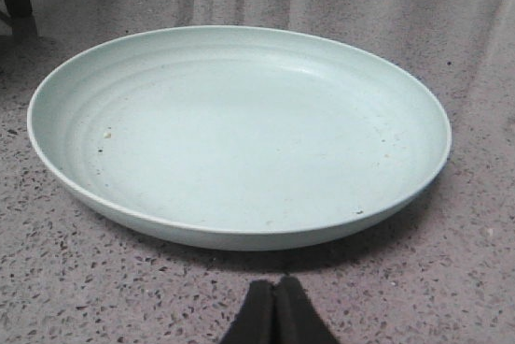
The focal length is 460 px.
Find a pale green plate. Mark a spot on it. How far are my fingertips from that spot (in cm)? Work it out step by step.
Where the fingertips would meet: pixel (281, 313), depth ≈ 11.7 cm
Pale green plate: pixel (239, 129), depth ≈ 25.9 cm
Ahead = object depth − fingertip depth = 25.9 − 11.7 = 14.2 cm
Right of the fingertips ≈ -2.3 cm
Down from the fingertips ≈ -6.6 cm
Total distance = √(ahead² + right² + down²) = √(14.2² + (-2.3)² + (-6.6)²) = 15.8 cm
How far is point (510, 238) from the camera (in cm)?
21.0
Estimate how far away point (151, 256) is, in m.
0.19
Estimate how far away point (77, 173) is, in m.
0.21
